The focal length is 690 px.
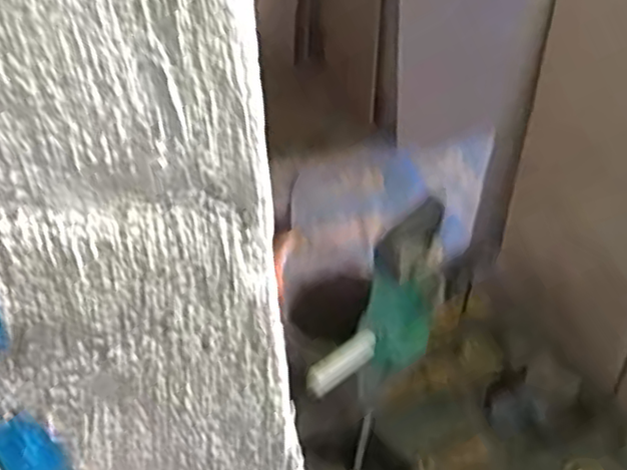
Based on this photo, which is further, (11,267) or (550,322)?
(550,322)

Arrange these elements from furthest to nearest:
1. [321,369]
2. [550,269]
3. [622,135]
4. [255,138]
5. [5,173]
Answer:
[550,269] > [622,135] > [321,369] > [255,138] > [5,173]

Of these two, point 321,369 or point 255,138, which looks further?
point 321,369

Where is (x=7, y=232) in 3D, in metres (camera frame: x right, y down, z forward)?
(-0.126, 0.000, 0.302)

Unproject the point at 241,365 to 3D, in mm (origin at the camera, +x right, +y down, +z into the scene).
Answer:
(-40, 74, 389)

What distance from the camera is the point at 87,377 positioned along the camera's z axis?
0.357 m

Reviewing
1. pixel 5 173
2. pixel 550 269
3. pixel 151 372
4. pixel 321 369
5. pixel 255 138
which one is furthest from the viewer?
pixel 550 269

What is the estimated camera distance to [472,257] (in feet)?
6.760

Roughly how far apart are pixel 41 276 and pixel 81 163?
0.182 feet

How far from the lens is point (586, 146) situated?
1.772 metres

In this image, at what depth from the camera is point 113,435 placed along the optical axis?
38.4 centimetres

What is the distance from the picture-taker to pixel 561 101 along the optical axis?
72.72 inches

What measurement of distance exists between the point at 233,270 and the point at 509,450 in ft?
4.583

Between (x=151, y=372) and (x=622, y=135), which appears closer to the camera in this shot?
(x=151, y=372)

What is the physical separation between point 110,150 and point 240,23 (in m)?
0.075

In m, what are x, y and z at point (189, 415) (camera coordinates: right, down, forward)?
(-0.070, 0.104, 0.395)

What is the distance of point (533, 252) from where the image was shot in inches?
74.49

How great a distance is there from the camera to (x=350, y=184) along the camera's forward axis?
2.665 metres

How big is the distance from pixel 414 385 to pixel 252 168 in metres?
1.654

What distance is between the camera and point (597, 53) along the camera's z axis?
1712 mm

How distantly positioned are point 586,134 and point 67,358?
1.684 metres

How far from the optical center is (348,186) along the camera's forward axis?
2.668 metres

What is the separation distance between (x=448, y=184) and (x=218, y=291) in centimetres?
203.8
